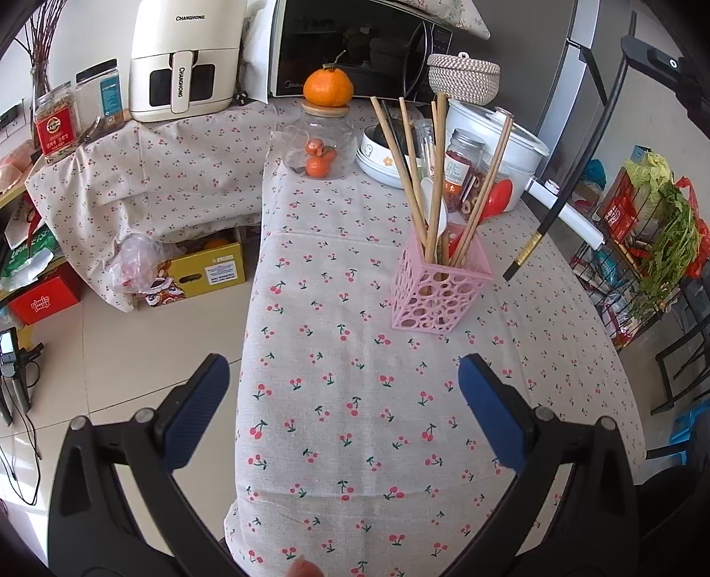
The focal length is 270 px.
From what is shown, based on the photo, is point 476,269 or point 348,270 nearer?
point 476,269

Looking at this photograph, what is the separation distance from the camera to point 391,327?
28.3 cm

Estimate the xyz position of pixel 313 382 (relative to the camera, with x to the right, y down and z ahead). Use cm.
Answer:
(-2.6, 9.2, 23.0)

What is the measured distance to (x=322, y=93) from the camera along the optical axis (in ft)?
1.155

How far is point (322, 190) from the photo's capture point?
0.426 meters

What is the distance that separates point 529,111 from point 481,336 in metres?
0.669

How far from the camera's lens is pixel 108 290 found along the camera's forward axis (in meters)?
0.464

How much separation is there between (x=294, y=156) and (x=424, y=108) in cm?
51.1

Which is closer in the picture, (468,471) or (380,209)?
(468,471)

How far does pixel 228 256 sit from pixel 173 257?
128 millimetres

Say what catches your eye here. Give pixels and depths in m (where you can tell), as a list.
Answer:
- wire rack (644, 249)
- glass jar (320, 147)
- pink perforated utensil holder (437, 293): 0.239 m
- red spoon (497, 200): 0.234 m
- cherry-print tablecloth (355, 400): 0.225 m
- white pot (477, 127): 0.383 m

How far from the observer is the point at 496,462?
189 millimetres

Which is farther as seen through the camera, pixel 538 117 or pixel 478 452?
pixel 538 117

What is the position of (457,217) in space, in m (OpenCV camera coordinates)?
(0.208, -0.112, 0.455)

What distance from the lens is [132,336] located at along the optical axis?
50.0 centimetres

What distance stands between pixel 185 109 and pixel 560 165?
1015 millimetres

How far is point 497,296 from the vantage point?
34.1 cm

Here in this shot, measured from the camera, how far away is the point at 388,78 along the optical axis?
0.503 metres
